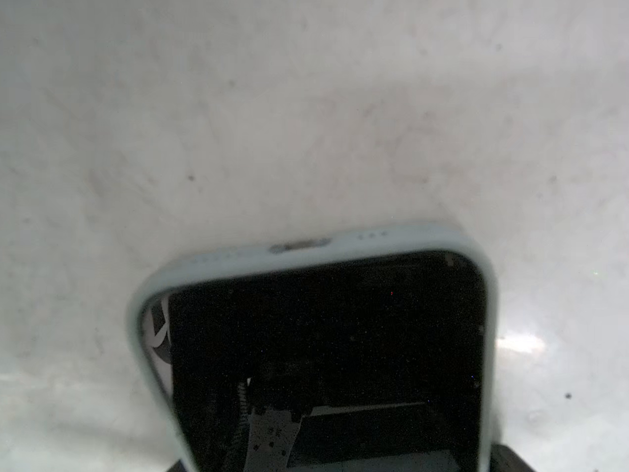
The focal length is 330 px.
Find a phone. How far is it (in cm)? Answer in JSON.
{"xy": [390, 300], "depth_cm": 6.4}
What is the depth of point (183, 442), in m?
0.074
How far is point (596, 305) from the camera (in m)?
0.069
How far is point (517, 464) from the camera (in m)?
0.078
